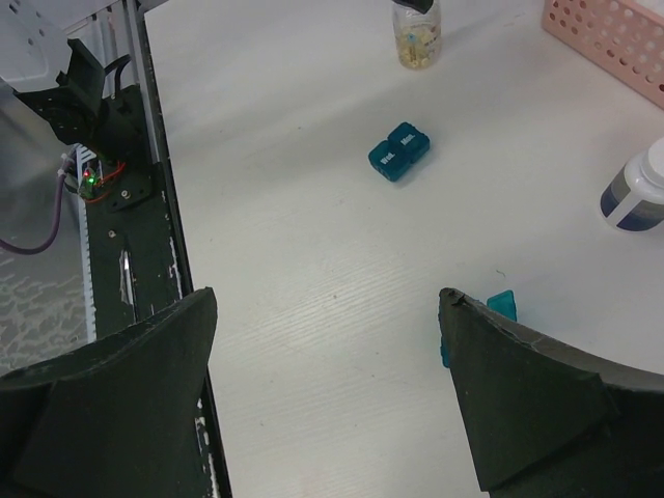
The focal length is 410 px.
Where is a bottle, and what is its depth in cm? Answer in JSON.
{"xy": [416, 18], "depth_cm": 41.4}
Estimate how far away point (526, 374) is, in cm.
8.3
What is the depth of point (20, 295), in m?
0.52
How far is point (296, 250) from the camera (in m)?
0.44
